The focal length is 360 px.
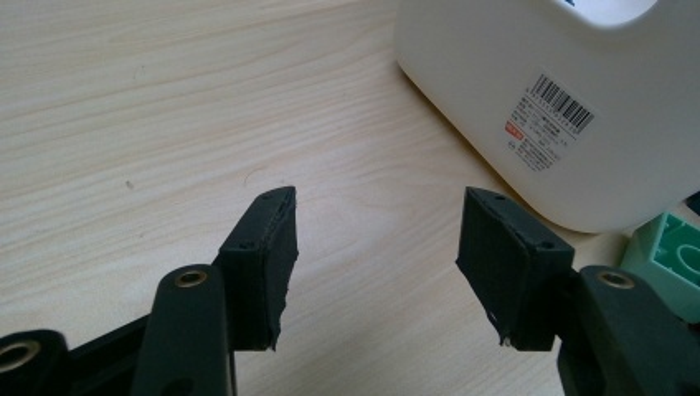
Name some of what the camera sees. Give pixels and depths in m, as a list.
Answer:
- mint-green block (672, 258): 0.144 m

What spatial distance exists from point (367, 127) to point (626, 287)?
0.492ft

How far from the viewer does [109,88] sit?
0.654ft

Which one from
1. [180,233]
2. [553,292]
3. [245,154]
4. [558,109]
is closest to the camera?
[553,292]

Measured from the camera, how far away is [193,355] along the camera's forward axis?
0.05 meters

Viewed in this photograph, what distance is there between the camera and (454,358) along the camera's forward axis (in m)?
0.14

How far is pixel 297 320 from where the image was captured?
0.14 meters

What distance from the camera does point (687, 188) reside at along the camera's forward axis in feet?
0.42

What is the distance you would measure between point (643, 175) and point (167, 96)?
223 mm

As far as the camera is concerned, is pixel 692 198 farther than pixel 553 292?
Yes

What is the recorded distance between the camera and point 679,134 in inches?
4.26

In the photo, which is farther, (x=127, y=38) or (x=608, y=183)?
(x=127, y=38)

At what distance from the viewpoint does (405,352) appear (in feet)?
0.44

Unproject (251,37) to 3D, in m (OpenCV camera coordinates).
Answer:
(-0.065, -0.107, 0.236)

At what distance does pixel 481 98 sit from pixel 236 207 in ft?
0.40

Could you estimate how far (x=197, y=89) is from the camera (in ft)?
0.67

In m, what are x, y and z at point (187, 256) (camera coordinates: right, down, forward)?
(-0.068, 0.024, 0.149)
